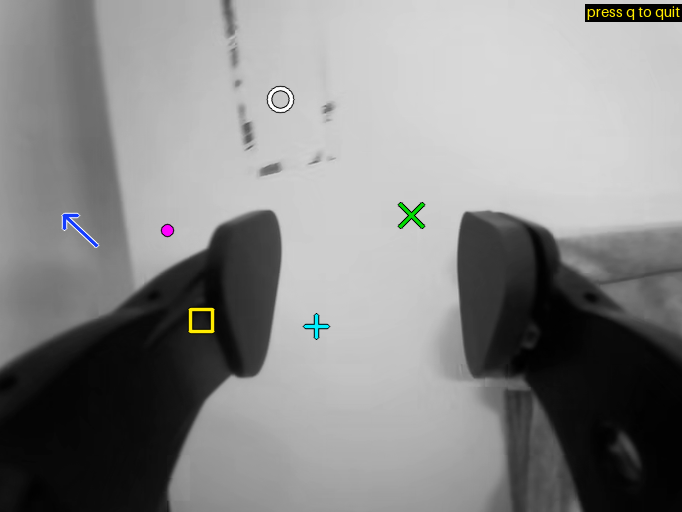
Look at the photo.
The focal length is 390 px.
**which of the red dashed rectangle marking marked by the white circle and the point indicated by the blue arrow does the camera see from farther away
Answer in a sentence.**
Out of the red dashed rectangle marking marked by the white circle and the point indicated by the blue arrow, the one further from the camera is the point indicated by the blue arrow.

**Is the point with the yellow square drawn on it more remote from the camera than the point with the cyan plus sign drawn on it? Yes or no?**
no

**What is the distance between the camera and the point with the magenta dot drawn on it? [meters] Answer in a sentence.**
The picture puts the point with the magenta dot drawn on it at a depth of 0.37 m.

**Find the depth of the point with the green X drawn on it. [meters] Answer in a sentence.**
The point with the green X drawn on it is at a depth of 0.28 m.

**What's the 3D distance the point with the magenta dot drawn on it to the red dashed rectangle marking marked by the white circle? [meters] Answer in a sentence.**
Going straight from the point with the magenta dot drawn on it to the red dashed rectangle marking marked by the white circle covers 0.16 m.

